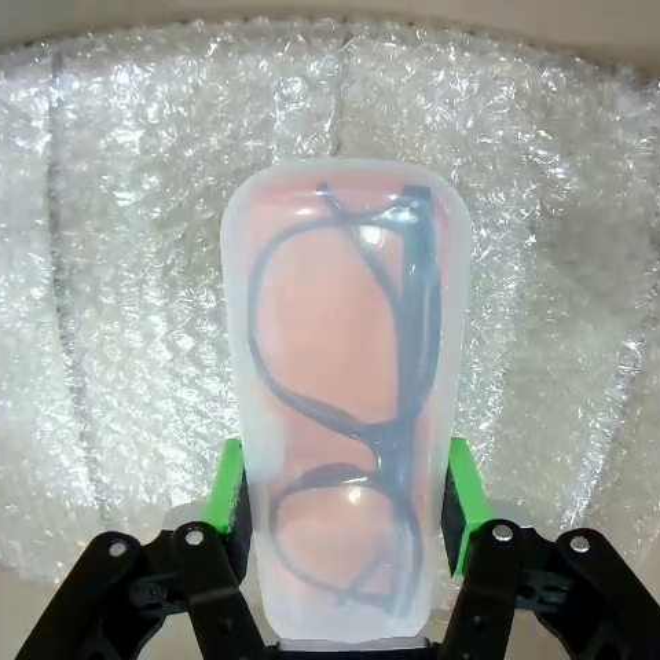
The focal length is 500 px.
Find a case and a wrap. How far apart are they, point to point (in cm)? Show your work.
Case: at (344, 399), depth ≈ 12.6 cm
Wrap: at (109, 275), depth ≈ 14.7 cm
Offset in the image plane ≈ 8.8 cm
Depth offset = 14.7 - 12.6 = 2.1 cm
Distance = sqrt(offset in the image plane^2 + depth offset^2) = sqrt(8.8^2 + 2.1^2) = 9.0 cm
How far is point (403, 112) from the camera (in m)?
0.134
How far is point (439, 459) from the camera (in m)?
0.133
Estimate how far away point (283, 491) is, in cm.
13.0
